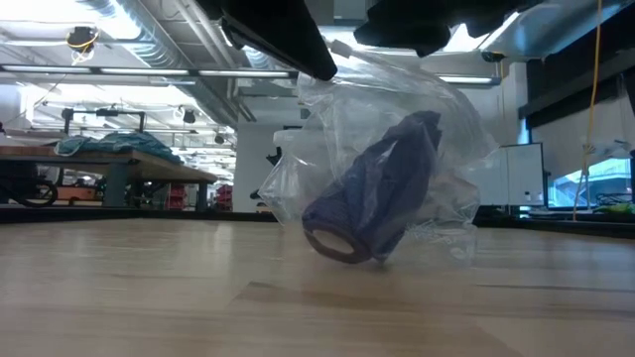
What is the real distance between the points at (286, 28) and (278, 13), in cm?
1.0
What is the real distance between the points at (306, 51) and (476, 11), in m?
0.11
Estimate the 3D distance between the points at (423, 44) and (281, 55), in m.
0.12
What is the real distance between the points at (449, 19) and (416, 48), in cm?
6.8
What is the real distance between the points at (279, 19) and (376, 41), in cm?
8.2
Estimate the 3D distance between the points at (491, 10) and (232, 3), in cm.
15.2
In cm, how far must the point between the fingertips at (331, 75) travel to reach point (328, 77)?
0.6
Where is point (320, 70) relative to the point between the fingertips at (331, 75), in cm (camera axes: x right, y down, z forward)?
-0.8, -0.1, -0.8
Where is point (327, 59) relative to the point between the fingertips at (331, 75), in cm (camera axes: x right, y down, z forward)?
-0.3, -0.9, -0.9
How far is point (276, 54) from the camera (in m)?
0.23
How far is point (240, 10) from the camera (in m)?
0.19
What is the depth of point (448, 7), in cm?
19.9
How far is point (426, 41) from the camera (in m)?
0.26
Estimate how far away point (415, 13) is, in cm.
20.3
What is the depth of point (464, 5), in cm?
19.8
